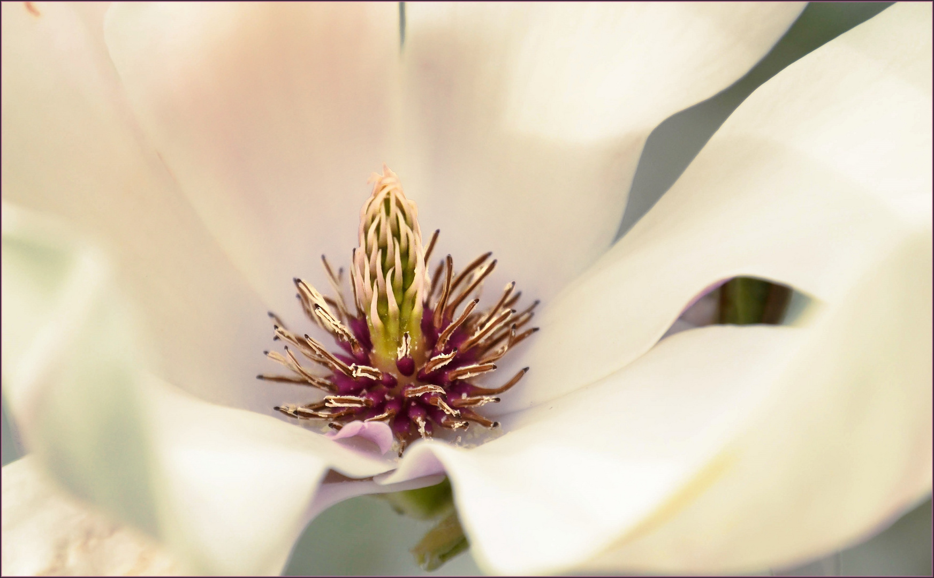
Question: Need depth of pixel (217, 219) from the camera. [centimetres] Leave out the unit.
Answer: 11.3

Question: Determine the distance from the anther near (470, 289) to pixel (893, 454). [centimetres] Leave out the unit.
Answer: 5.4

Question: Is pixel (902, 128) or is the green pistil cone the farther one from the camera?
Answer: green pistil cone

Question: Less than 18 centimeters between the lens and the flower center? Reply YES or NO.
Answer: YES

